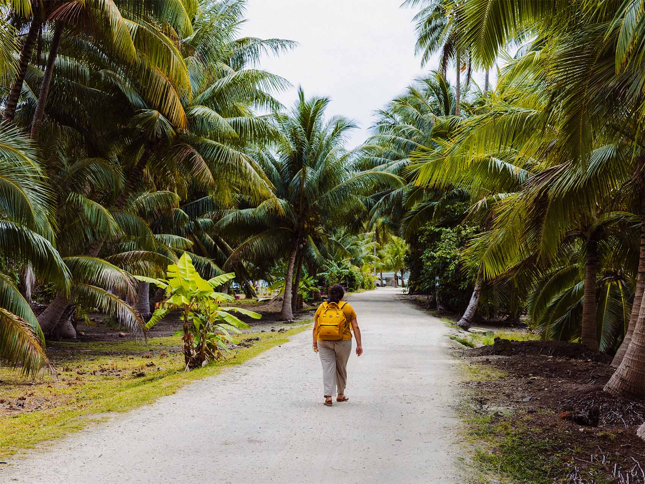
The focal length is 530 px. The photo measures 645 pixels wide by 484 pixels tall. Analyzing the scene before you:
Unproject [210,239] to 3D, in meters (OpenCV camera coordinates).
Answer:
(-5.49, -0.14, 26.06)

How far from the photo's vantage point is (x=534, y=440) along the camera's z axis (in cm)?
509

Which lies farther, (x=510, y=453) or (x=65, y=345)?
(x=65, y=345)

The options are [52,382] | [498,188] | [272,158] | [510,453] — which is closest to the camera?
[510,453]

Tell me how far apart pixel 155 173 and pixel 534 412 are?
14.0 metres

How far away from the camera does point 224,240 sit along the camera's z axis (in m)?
27.2

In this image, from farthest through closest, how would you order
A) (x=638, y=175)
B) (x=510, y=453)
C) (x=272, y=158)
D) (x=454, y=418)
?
(x=272, y=158) → (x=638, y=175) → (x=454, y=418) → (x=510, y=453)

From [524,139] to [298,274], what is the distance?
704 inches

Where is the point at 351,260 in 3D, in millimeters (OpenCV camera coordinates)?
(2999, 1940, 54844)

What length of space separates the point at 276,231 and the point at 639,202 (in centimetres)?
1536

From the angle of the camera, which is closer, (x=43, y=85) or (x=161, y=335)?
(x=43, y=85)

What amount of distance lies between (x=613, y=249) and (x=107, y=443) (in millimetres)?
10113

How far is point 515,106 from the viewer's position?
26.7 ft

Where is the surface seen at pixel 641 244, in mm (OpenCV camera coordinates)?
(4830, 43, 8039)

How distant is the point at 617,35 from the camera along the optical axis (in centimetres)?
526

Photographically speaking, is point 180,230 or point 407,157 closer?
point 180,230

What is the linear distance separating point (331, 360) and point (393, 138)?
2314 centimetres

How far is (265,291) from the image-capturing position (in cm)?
5272

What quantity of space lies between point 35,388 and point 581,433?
7.74 m

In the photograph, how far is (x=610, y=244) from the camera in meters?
10.9

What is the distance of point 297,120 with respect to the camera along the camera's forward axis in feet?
72.2

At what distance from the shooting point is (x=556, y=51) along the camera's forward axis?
6.10 meters

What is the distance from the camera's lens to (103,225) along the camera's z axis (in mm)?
11727
